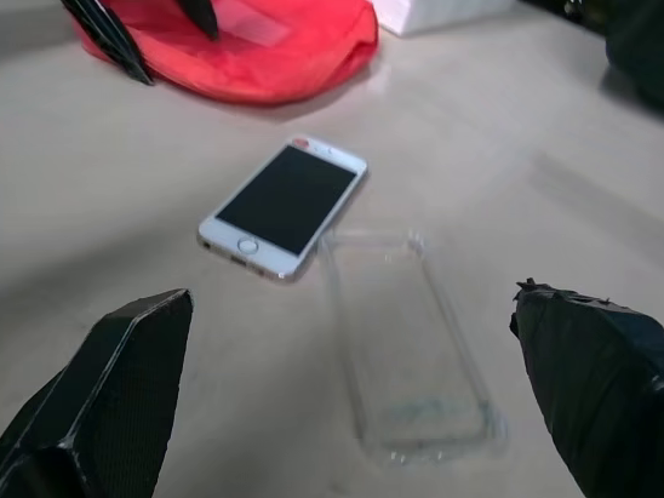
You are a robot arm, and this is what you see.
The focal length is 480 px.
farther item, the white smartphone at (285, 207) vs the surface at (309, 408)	The white smartphone at (285, 207)
